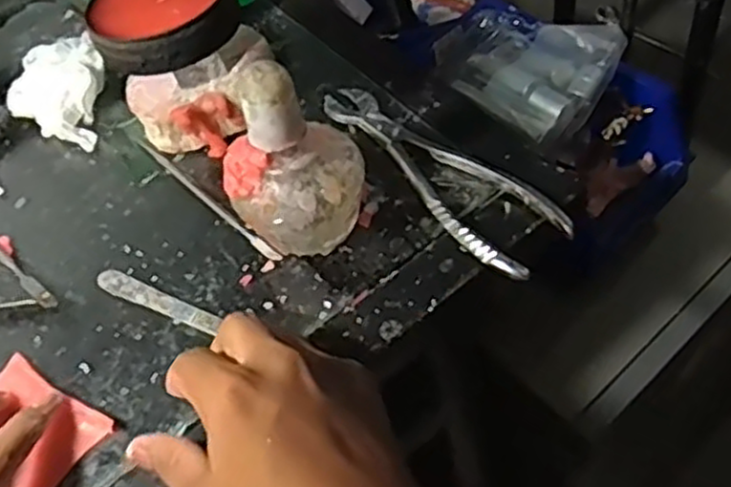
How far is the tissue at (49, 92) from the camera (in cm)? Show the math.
Edges: (86, 32), (86, 152)
Actual size across the view ≈ 8.5 cm
Size in the image = 152 - 32 = 120 px
Focal length ≈ 740 px
Distance = focal length * actual size / size in the image = 740 * 8.5 / 120 = 52.4 cm
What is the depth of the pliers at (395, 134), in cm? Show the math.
Edges: (341, 88), (568, 238)
Actual size across the view ≈ 17.2 cm
Size in the image = sqrt((568 - 341)^2 + (238 - 88)^2) = 272 px
Distance = focal length * actual size / size in the image = 740 * 17.2 / 272 = 46.8 cm
